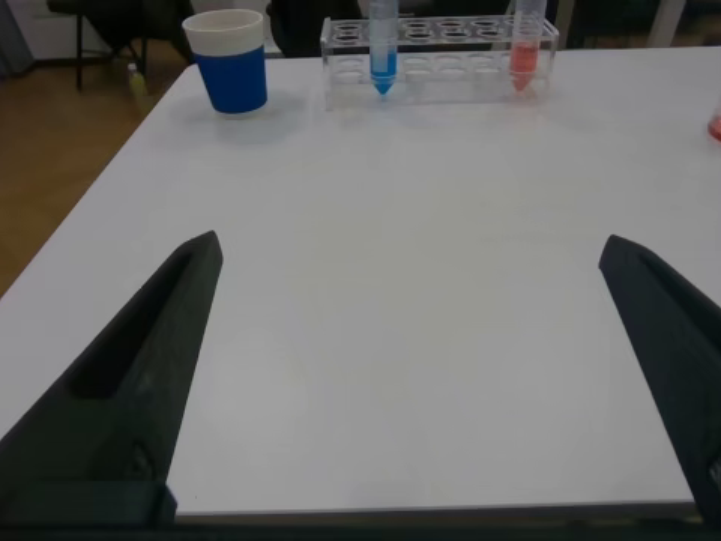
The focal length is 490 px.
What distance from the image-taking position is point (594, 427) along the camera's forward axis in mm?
236

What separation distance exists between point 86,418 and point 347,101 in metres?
0.494

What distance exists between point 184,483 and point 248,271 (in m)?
0.146

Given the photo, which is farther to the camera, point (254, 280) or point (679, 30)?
point (679, 30)

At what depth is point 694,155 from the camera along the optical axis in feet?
1.386

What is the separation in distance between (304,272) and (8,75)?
3.241m

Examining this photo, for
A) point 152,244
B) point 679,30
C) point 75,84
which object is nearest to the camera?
point 152,244

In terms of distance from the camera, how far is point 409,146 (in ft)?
1.490

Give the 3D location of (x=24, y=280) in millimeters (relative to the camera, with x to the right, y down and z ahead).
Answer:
(-231, 7, 338)

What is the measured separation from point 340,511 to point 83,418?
0.529 feet

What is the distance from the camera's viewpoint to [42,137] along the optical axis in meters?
2.139

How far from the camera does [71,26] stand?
273.3 centimetres

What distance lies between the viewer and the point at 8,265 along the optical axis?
4.896ft

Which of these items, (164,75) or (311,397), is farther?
(164,75)

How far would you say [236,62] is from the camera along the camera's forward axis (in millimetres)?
470

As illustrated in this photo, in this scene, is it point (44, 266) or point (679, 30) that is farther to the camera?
point (679, 30)

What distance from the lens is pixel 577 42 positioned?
9.048 ft

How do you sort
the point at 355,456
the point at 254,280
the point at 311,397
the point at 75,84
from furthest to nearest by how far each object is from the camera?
the point at 75,84 > the point at 254,280 > the point at 311,397 > the point at 355,456

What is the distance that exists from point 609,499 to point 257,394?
0.175 meters

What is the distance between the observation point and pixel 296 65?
2.039 ft

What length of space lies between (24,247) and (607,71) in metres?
1.686

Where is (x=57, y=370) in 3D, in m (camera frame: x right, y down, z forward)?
(-0.172, 0.057, 0.279)

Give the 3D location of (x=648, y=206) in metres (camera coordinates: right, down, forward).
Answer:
(0.224, -0.050, 0.370)
